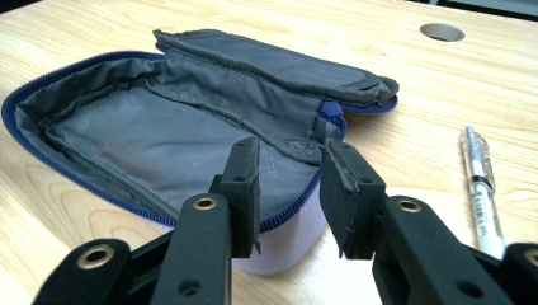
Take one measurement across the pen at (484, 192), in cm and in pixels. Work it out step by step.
Physical span ~ 1.3 cm
Edges: (471, 194), (493, 191)
Span in the image = sqrt((493 - 471)**2 + (194 - 191)**2) = 22 px
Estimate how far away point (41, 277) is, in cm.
14.7
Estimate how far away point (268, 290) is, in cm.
14.1
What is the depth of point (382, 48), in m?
0.31
